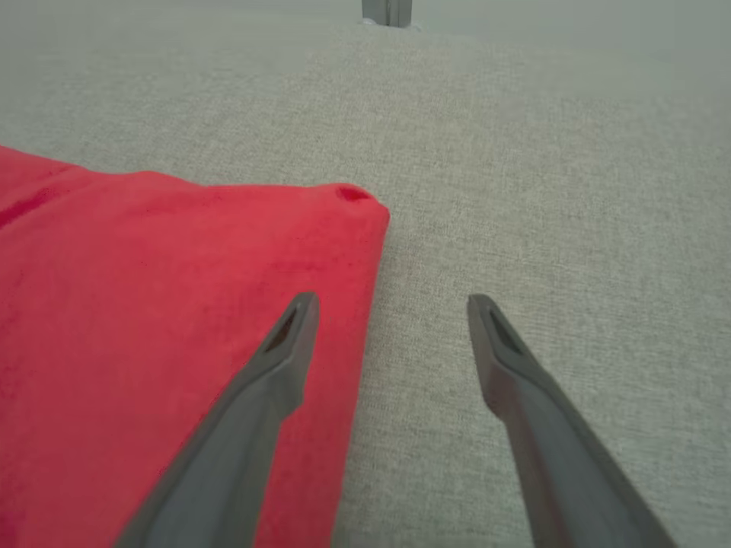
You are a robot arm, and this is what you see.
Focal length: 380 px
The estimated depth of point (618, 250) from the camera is 17.4cm.
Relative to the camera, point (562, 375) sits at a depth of 14.5cm.
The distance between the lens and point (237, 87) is 24.2cm.
